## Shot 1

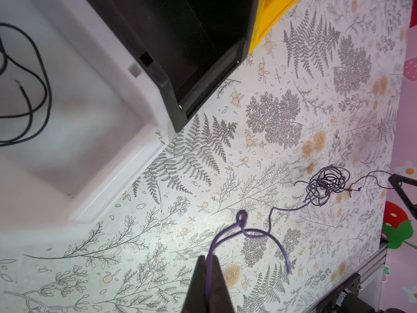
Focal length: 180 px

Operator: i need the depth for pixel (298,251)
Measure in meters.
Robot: 0.358
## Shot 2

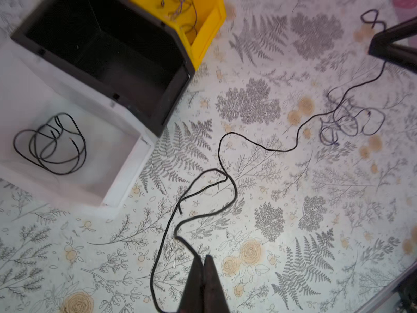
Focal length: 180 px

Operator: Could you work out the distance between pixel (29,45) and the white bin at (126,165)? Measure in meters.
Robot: 0.158
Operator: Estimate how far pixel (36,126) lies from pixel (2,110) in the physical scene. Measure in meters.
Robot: 0.044
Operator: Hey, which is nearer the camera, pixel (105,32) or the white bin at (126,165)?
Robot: white bin at (126,165)
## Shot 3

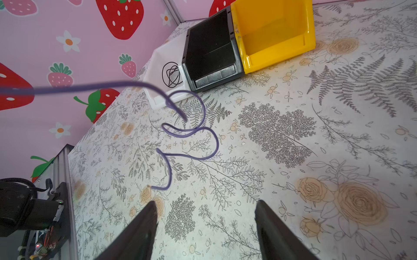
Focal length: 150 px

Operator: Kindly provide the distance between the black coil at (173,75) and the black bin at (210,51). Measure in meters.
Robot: 0.135
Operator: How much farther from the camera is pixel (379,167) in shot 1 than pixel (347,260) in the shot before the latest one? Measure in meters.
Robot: 0.166
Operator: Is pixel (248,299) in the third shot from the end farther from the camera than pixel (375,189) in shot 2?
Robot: Nope.
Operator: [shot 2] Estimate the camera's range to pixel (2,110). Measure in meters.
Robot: 0.203
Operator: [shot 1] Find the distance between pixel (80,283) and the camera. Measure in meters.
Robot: 0.177
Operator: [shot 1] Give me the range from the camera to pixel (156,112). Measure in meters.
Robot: 0.134
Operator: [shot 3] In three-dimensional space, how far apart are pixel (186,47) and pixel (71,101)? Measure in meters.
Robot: 0.540
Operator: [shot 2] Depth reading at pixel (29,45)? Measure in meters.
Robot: 0.192
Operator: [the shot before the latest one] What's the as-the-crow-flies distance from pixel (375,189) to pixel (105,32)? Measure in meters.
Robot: 0.587
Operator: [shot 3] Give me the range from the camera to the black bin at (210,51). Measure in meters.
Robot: 0.434
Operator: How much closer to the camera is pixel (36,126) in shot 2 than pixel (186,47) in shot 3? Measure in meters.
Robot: 0.101
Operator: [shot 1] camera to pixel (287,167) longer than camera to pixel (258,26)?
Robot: Yep.
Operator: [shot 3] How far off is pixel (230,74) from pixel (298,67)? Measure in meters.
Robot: 0.127
